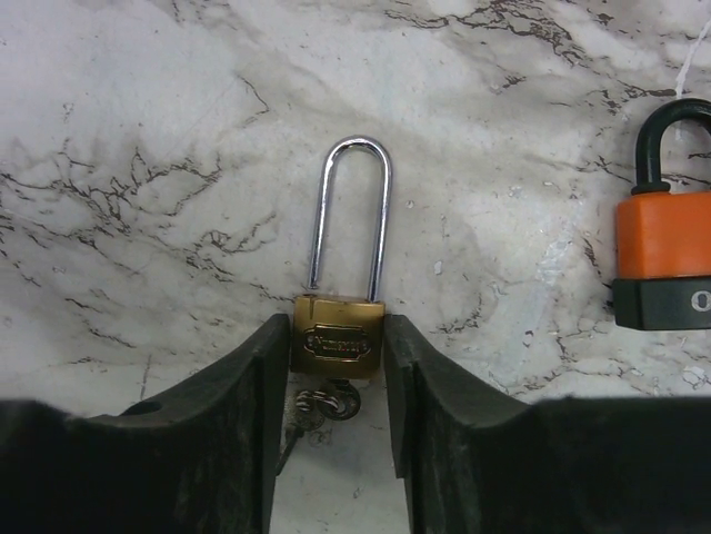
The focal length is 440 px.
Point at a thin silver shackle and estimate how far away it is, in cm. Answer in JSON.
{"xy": [357, 141], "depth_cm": 14.7}
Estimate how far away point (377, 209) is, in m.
0.149
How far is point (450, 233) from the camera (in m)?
0.150
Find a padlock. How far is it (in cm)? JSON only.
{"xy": [662, 284], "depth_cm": 13.0}
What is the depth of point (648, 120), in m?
0.139
